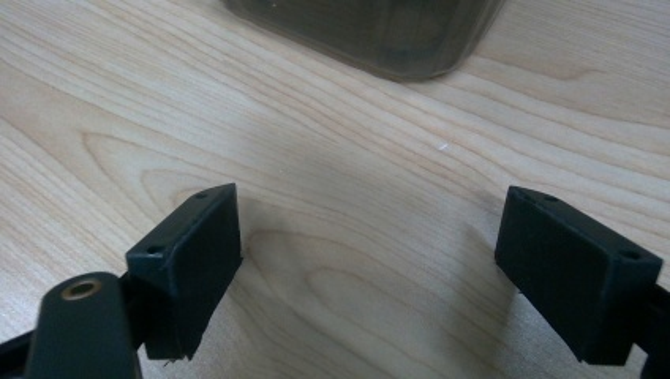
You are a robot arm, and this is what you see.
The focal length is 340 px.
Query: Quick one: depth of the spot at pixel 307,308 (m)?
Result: 0.095
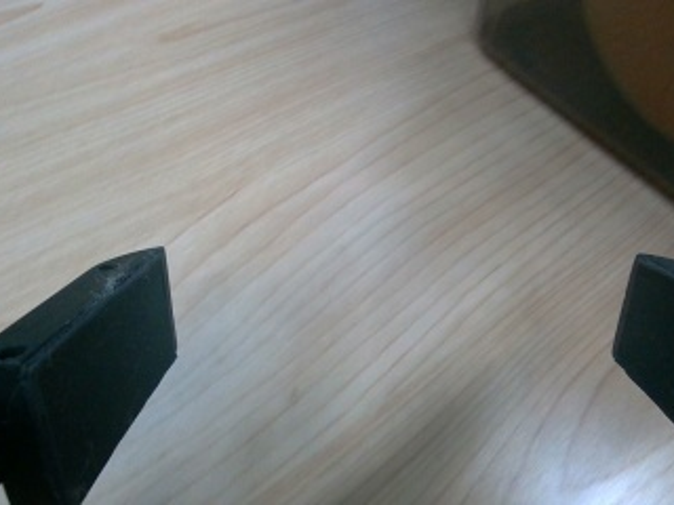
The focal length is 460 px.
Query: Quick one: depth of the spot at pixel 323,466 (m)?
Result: 0.121
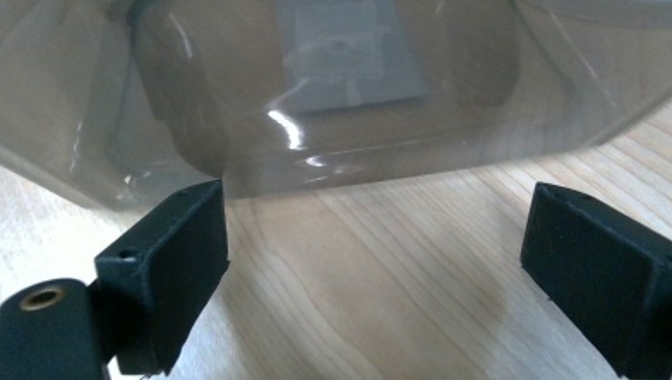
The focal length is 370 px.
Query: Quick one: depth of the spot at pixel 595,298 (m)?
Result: 0.069
